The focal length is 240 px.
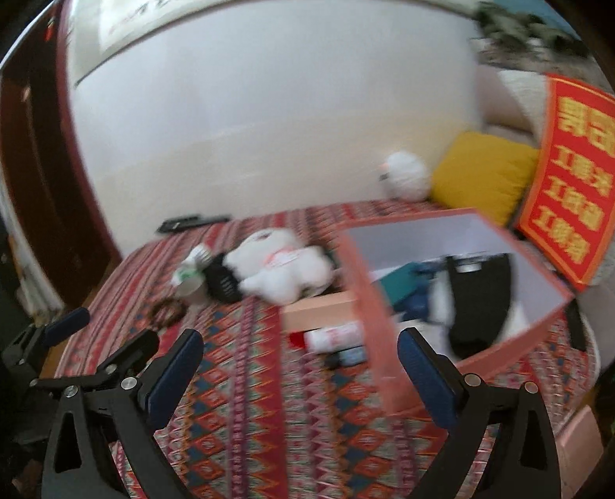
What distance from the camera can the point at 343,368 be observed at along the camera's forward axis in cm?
31.8

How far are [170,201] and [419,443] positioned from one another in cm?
100.6

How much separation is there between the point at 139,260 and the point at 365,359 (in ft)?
2.521

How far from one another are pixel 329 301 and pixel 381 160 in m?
0.616

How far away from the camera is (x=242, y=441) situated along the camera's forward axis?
0.232 meters

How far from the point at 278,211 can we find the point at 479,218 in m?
0.648

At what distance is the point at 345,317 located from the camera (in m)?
0.352

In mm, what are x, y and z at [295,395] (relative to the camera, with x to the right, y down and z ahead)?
(-15, 200, 288)

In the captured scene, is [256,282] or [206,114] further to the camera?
[206,114]

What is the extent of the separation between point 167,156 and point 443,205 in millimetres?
999

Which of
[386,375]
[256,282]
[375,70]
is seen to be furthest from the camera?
[375,70]

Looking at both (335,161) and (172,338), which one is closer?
(172,338)

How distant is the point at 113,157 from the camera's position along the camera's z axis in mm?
692

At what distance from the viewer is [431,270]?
361 mm

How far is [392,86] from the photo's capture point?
25.44 inches

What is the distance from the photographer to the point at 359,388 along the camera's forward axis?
0.288 m

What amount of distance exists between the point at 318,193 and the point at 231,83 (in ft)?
1.626

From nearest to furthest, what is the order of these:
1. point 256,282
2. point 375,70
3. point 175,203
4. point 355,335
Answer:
point 355,335 → point 256,282 → point 375,70 → point 175,203

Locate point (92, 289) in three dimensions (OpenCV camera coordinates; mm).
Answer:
(-1679, 282, 1310)

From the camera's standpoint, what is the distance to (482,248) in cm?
43.0

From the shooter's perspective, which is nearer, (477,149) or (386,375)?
(386,375)

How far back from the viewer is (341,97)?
2.196 ft

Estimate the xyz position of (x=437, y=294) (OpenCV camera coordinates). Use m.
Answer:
(0.206, 0.068, 0.338)
